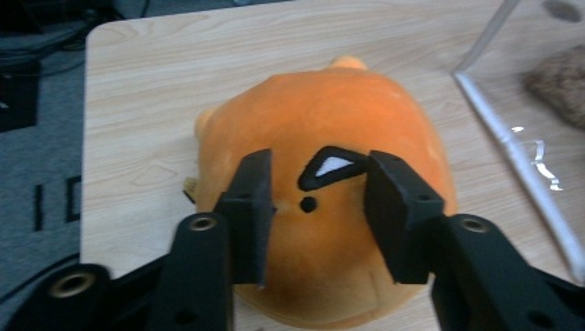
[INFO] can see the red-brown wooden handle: N.
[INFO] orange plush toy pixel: (x=331, y=117)
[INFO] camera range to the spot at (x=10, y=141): 94.5 centimetres.
